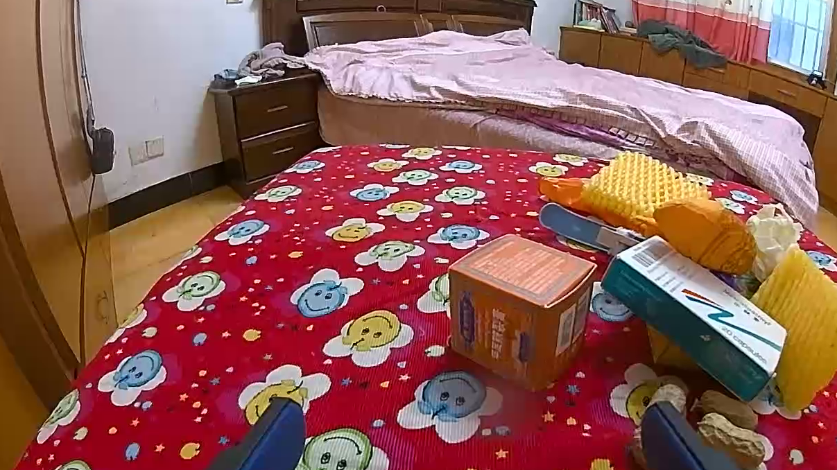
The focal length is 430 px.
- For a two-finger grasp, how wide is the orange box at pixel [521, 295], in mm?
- Roughly 59 mm
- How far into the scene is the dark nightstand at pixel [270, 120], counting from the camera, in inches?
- Roughly 61.7 in
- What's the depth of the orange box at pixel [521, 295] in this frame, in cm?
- Roughly 15.6 cm
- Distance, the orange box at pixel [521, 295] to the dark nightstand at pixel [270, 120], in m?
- Roughly 1.805 m
